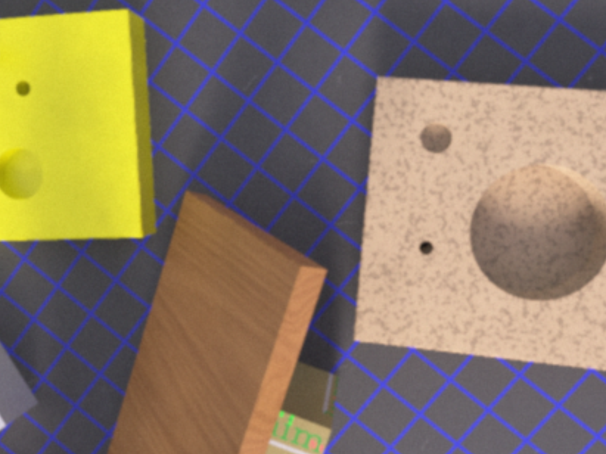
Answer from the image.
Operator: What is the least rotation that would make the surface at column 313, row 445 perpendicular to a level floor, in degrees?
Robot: 90
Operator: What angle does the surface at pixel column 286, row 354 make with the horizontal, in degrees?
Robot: 43
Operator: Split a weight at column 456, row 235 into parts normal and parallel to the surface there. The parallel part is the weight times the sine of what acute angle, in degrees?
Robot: 0
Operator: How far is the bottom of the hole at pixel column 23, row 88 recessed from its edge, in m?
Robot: 0.008
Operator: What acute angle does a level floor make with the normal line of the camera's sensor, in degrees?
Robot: 80
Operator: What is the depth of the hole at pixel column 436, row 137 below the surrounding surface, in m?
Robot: 0.004
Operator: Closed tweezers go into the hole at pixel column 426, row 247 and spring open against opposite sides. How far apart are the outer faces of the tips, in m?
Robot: 0.005
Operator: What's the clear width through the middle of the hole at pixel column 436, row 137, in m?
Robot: 0.011
